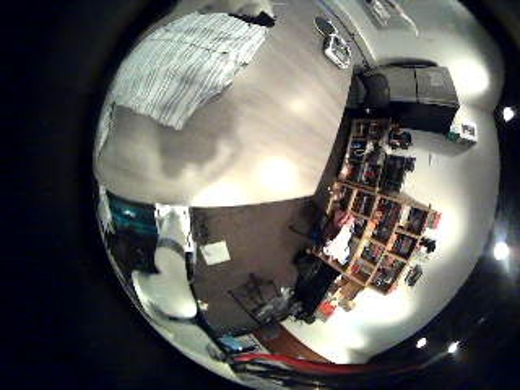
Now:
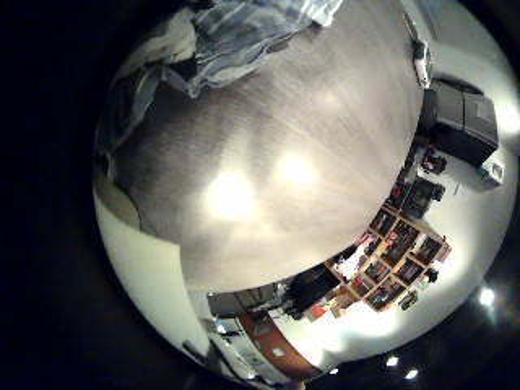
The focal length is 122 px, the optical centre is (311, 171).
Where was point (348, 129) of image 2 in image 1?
[257, 97]
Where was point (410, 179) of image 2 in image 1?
[381, 160]
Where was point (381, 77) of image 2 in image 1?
[277, 70]
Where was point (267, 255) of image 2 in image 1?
[222, 165]
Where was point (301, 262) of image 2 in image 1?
[250, 187]
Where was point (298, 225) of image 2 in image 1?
[238, 145]
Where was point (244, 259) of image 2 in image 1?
[209, 163]
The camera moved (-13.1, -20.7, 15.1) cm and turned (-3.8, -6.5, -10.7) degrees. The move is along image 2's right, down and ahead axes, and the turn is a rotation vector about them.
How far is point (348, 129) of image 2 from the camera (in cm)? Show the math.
In image 1: (257, 97)
Lens distortion: too large to triangulate
Estimated depth ~ 15.6 cm
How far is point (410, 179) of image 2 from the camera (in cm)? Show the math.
In image 1: (381, 160)
Lens distortion: too large to triangulate
Estimated depth ~ 163.6 cm
